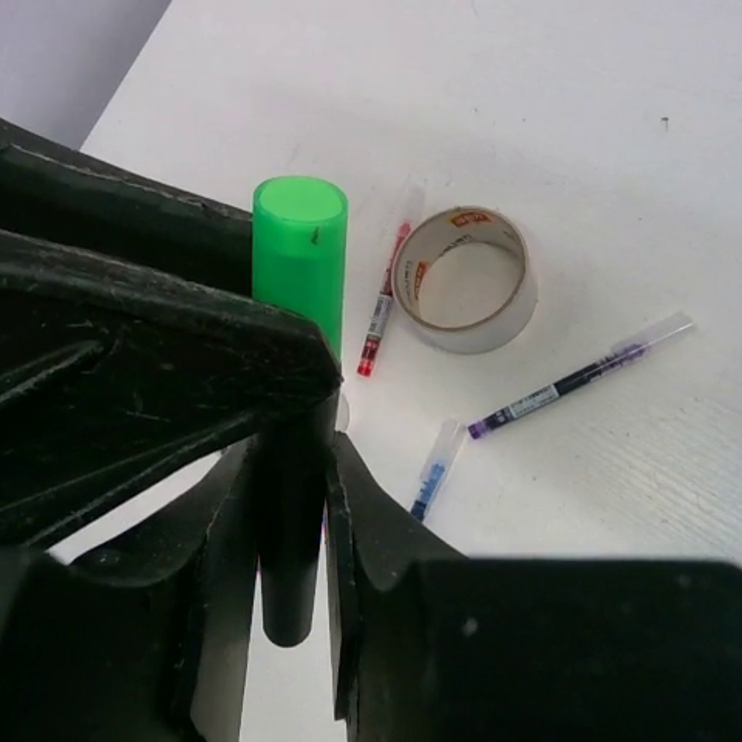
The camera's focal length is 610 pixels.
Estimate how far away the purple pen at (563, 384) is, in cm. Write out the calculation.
Physical span ≈ 14.3 cm
Edges: (470, 434), (690, 318)
Span in pixels = √((690 − 470)² + (434 − 318)²) = 249 px
Depth = focal length × physical span / span in pixels = 610 × 14.3 / 249 = 35.0 cm
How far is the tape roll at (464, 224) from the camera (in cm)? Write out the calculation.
Physical span ≈ 9.2 cm
Edges: (422, 225), (514, 336)
Span in pixels = √((514 − 422)² + (336 − 225)²) = 144 px
Depth = focal length × physical span / span in pixels = 610 × 9.2 / 144 = 39.0 cm
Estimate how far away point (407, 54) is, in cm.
47.9
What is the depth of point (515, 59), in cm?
43.6
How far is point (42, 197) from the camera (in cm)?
11.5
